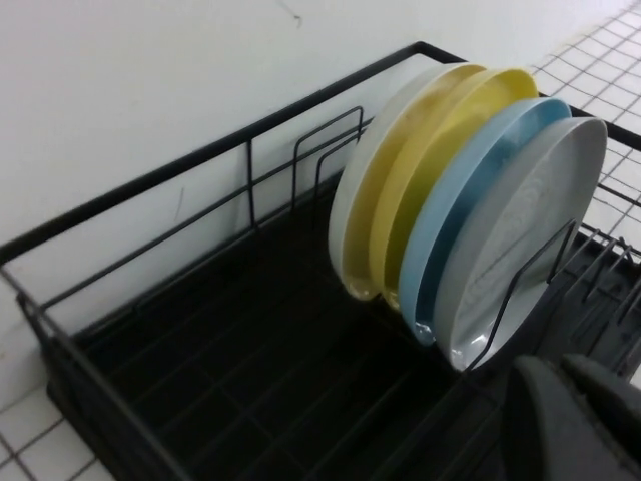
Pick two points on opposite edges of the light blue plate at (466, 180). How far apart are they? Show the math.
True size ≈ 16.1 cm
Edges: (402, 314), (533, 99)
Apparent size = √((533 − 402)² + (314 − 99)²) = 252 px
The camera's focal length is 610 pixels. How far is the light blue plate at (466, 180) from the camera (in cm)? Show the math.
Depth = focal length × true size ÷ apparent size = 610 × 16.1 ÷ 252 = 39.0 cm
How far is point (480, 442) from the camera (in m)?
0.431
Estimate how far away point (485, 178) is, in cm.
38.9
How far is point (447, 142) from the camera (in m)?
0.381
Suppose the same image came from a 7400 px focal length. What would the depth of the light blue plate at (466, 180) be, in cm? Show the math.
Depth = focal length × true size ÷ apparent size = 7400 × 16.1 ÷ 252 = 472.8 cm
